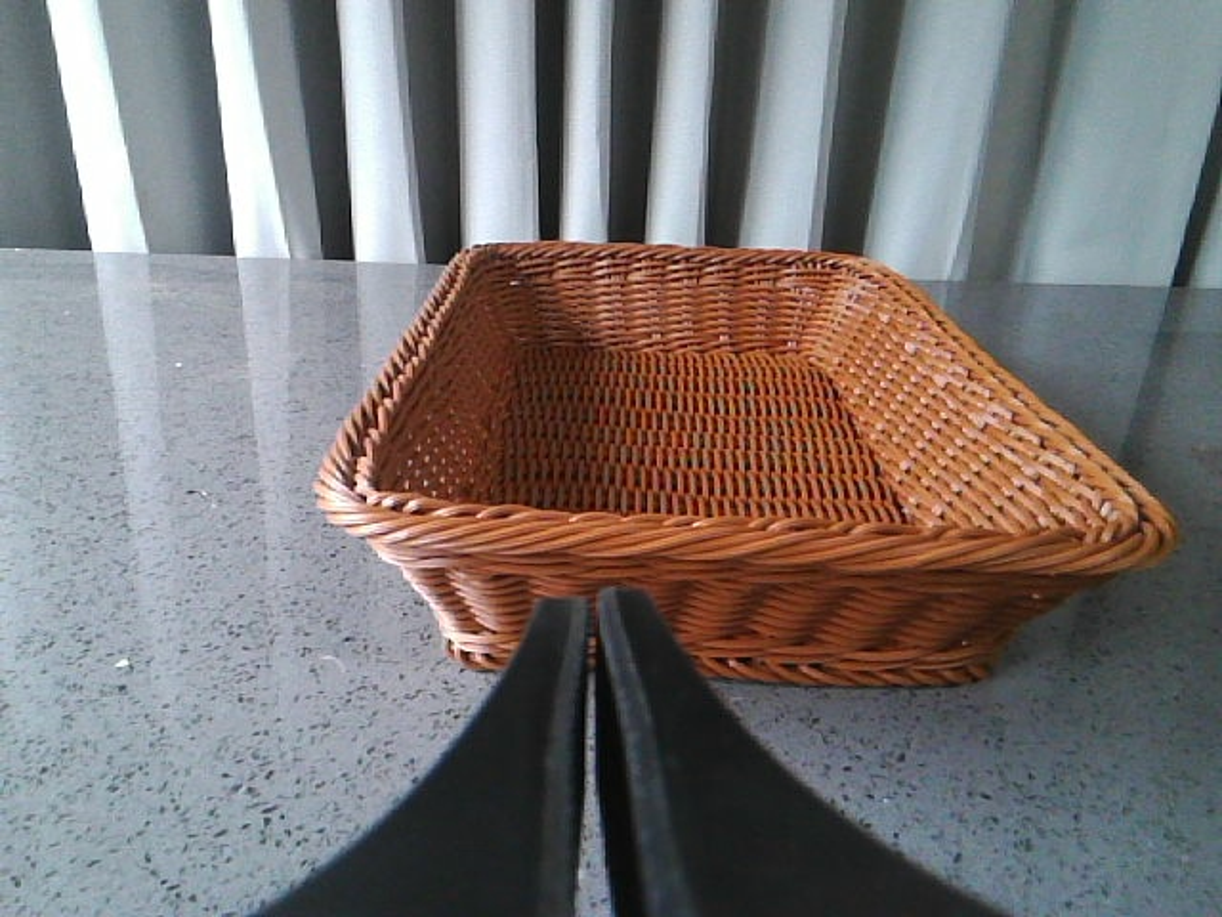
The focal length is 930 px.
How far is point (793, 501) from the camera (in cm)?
38.8
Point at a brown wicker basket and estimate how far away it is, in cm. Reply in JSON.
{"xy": [766, 440], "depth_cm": 44.6}
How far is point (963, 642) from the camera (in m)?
0.287
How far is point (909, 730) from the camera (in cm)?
27.8
